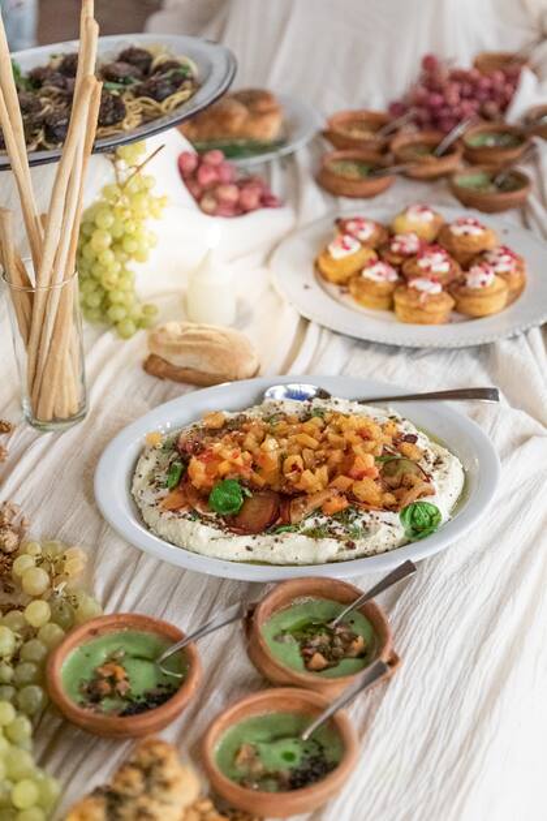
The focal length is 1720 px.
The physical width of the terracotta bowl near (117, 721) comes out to twelve centimetres.
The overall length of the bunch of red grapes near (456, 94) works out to eighteen centimetres.
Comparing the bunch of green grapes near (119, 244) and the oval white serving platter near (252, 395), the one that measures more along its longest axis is the oval white serving platter.
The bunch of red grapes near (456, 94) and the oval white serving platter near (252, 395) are eighty-three centimetres apart.
